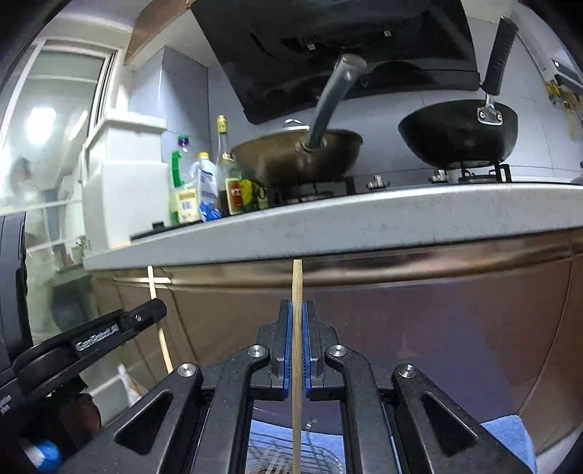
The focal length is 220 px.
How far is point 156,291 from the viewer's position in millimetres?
330

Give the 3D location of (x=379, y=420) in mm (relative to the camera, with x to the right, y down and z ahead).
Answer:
(23, 47, 45)

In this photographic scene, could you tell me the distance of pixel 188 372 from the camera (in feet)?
0.208

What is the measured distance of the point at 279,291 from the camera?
23.7 centimetres

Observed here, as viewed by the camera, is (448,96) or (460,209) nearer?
(460,209)

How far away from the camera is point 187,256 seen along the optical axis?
268mm

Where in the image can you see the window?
[44,120]

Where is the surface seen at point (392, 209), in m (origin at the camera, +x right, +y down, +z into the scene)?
(0.079, -0.033, 0.172)

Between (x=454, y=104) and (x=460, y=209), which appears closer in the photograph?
(x=460, y=209)

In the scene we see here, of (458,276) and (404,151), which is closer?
(458,276)

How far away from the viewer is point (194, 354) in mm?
330

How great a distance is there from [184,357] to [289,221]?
1.091 ft

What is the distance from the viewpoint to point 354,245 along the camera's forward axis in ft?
0.627

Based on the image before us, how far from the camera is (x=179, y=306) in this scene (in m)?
0.311

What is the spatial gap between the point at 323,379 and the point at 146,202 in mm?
607

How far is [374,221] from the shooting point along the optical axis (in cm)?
17.9

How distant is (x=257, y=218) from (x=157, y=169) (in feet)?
1.669

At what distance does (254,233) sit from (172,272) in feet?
0.553
